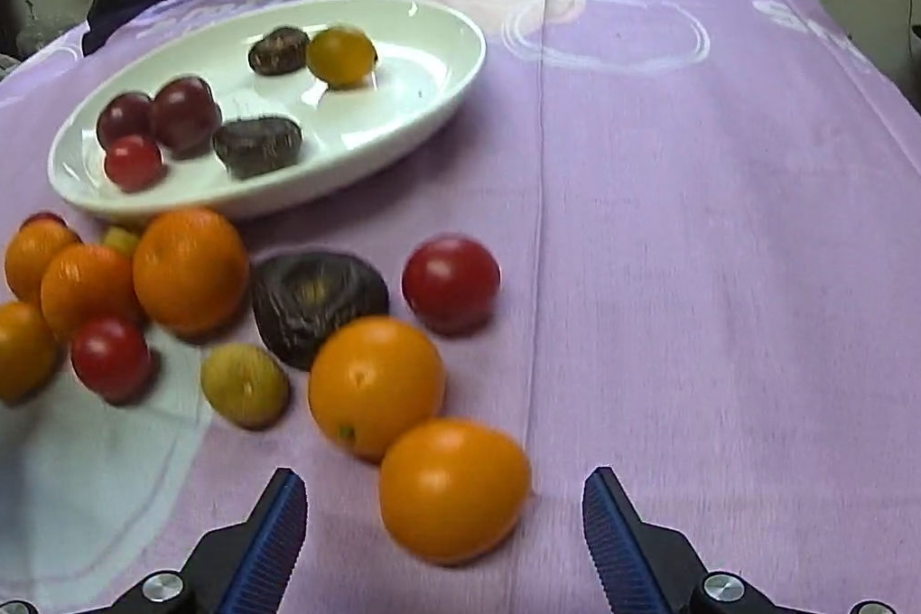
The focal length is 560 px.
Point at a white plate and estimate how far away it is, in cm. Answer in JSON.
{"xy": [345, 119], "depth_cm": 27.9}
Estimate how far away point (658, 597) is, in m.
0.075
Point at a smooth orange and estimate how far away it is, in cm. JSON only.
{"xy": [376, 379], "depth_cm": 14.4}
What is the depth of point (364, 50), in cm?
28.6
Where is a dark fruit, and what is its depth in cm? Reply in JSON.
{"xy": [305, 294], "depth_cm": 17.8}
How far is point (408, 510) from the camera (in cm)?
12.8
